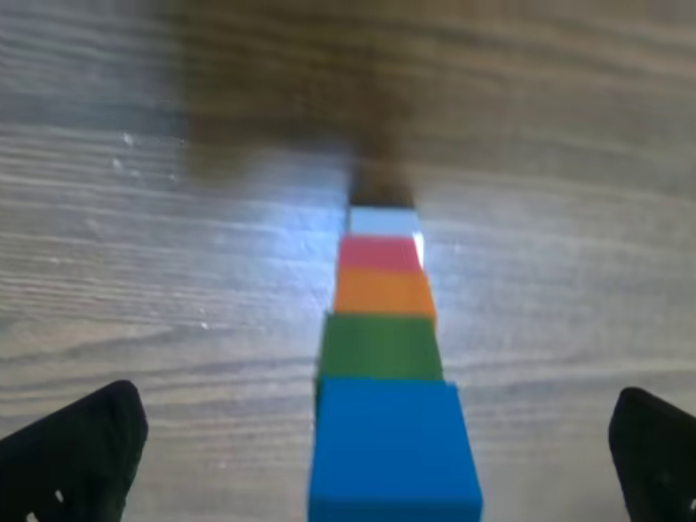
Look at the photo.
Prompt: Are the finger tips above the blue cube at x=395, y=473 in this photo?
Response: Yes.

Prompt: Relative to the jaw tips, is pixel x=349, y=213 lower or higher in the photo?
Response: Higher.

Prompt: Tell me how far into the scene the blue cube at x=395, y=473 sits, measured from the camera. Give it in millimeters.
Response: Approximately 82 mm.

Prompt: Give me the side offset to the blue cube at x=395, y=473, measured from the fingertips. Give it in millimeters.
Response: Right: 4 mm.

